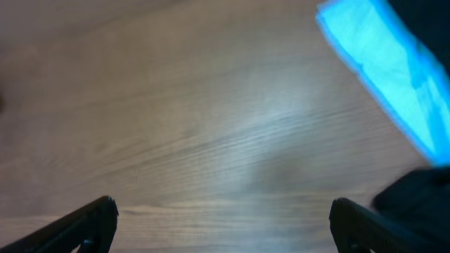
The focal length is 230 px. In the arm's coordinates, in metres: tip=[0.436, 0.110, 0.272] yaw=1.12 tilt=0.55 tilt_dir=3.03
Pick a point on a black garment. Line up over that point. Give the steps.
Black garment: at (424, 14)
Spot straight below the gripper: (258, 162)
Error right in the image ≈ 0.236 m
Error up in the image ≈ 0.217 m
Image right, in the arm's axes = (cos(yaw), sin(yaw)) = (cos(1.12), sin(1.12)) = (0.436, 0.900)
Image up, in the arm's axes = (-sin(yaw), cos(yaw)) = (-0.900, 0.436)
Move = error right × image right + error up × image up = 0.236 × (0.436, 0.900) + 0.217 × (-0.900, 0.436) = (-0.092, 0.307) m
Target = tip + move = (0.436, 0.110) + (-0.092, 0.307) = (0.344, 0.417) m
Length of the move = √((-0.092)² + 0.307²) = 0.320 m
Lined up before the move (within 0.02 m)? 0.320 ≥ 0.02, so no
